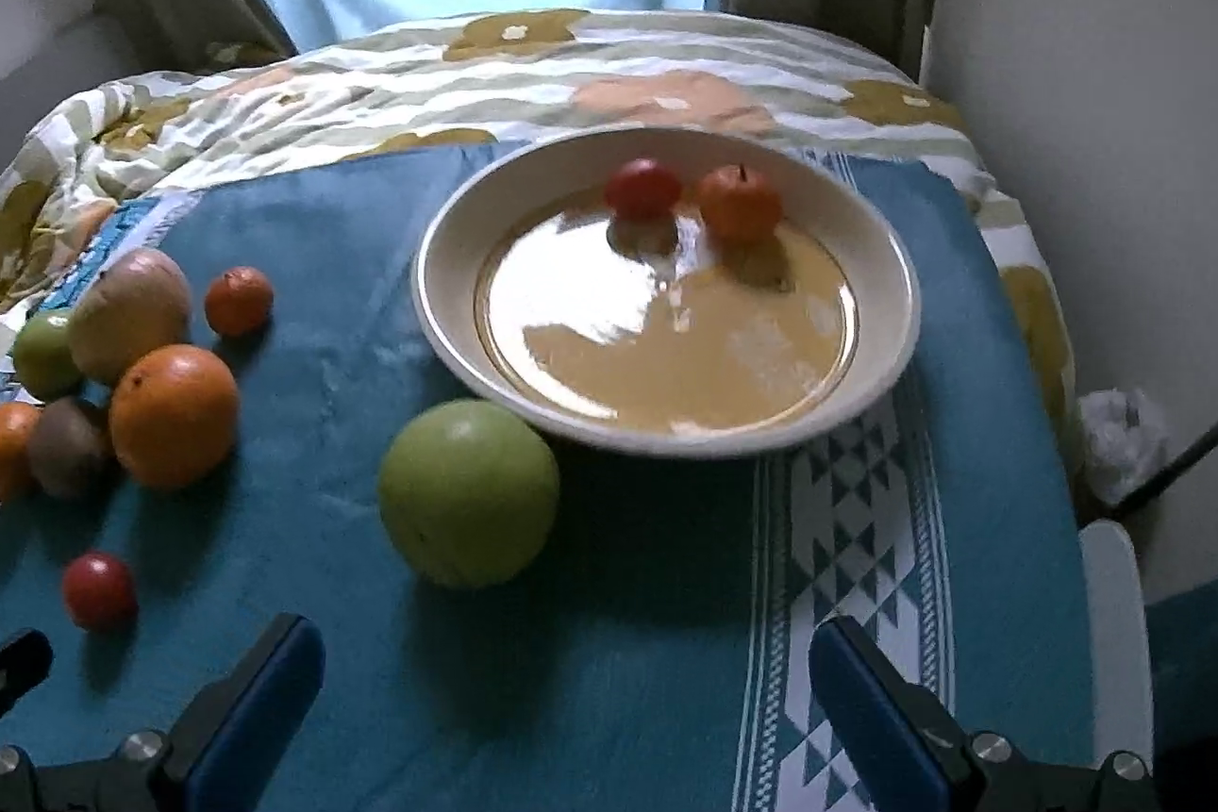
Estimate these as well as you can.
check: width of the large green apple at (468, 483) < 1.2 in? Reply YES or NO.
NO
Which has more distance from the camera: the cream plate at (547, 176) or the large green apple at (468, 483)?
cream plate
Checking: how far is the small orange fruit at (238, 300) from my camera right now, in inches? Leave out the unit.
9.3
